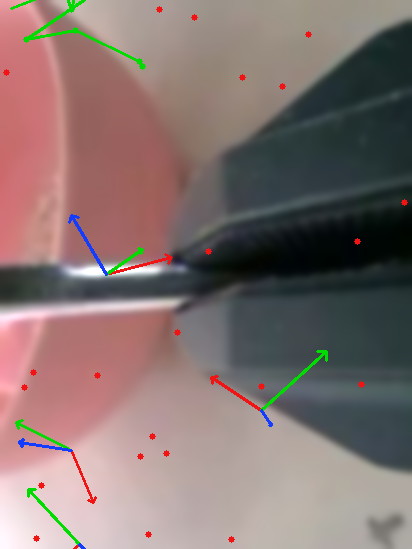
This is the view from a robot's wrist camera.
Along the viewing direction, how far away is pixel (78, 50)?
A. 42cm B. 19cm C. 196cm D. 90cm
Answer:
B
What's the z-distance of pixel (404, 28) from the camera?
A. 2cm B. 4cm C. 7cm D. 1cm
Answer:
C
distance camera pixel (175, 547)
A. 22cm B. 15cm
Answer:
A
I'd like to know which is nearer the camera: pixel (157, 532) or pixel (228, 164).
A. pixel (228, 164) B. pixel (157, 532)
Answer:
A
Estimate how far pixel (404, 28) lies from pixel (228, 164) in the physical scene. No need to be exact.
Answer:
2cm
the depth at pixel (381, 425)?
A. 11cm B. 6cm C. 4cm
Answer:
B
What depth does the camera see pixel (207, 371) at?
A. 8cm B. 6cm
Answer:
A
